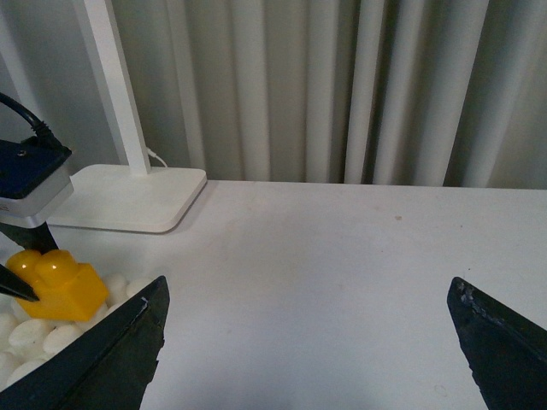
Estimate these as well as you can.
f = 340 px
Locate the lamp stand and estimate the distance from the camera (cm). column 127, row 196, 46.5 centimeters
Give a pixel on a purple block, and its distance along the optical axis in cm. purple block not found
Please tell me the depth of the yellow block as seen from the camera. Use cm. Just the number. 24.5
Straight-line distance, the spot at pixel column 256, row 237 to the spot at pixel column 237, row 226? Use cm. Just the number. 3.5
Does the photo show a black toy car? no
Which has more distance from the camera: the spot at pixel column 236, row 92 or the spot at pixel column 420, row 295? spot at pixel column 236, row 92
